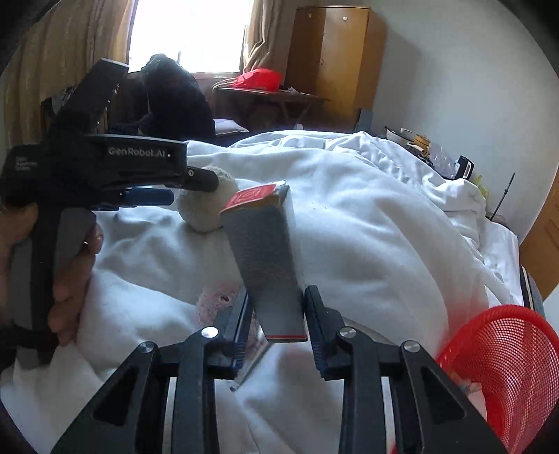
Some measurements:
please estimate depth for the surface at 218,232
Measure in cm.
roughly 19.4 centimeters

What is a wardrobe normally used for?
Storing clothes.

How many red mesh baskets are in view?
Just one.

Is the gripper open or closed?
The gripper is open, with a gap between its two black fingers.

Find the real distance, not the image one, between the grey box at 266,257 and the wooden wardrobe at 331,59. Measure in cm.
roughly 230.3 centimeters

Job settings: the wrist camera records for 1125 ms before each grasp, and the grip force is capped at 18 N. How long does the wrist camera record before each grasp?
It records for 1125 ms before each grasp.

